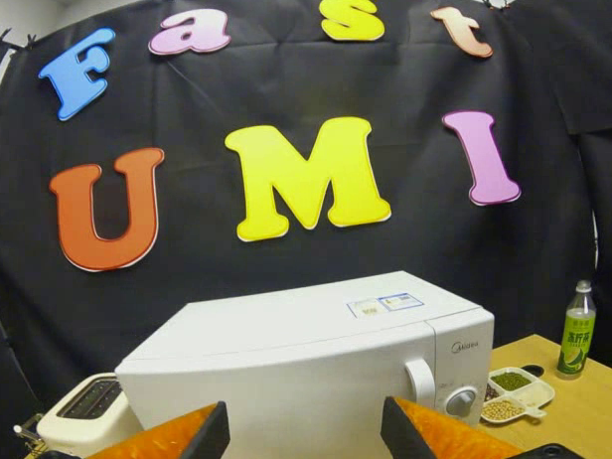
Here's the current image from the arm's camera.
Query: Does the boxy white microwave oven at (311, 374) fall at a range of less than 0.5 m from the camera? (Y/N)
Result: Y
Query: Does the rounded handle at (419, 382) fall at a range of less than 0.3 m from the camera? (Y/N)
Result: Y
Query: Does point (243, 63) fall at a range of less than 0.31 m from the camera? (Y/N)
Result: N
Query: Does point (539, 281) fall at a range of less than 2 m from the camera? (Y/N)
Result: Y
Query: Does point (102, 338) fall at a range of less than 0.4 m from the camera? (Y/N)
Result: N
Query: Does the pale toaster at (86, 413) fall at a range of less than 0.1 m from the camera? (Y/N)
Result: N
